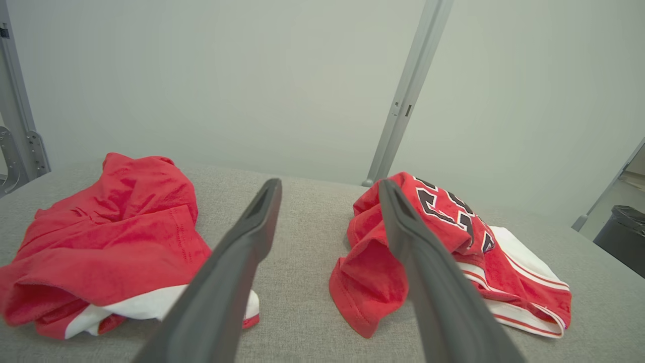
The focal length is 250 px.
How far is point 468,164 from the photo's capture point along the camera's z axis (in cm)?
84.5

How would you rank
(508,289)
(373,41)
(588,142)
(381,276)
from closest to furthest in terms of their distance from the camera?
1. (381,276)
2. (508,289)
3. (373,41)
4. (588,142)

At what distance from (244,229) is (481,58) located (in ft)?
2.766

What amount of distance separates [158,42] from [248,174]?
427 mm

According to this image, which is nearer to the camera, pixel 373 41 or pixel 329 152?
pixel 373 41

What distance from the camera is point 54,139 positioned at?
65.0cm

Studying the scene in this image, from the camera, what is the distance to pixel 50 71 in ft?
1.884

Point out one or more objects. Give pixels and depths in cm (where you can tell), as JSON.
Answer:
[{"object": "jersey", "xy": [368, 282], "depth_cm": 22.4}, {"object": "dark bin", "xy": [623, 237]}]

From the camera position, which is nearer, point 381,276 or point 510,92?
point 381,276

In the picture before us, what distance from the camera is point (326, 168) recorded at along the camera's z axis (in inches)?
30.96

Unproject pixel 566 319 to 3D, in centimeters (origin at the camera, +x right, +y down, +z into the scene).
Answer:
(27.4, 16.5, 26.0)

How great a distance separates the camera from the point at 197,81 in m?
0.627

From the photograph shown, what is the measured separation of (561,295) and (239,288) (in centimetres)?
41.5

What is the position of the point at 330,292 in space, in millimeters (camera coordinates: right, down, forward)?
(8, 122, 250)

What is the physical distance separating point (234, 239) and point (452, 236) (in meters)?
0.199

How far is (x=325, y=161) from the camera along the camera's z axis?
30.47 inches

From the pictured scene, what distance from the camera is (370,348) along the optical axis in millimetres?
212

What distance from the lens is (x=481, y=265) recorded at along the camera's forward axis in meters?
0.271
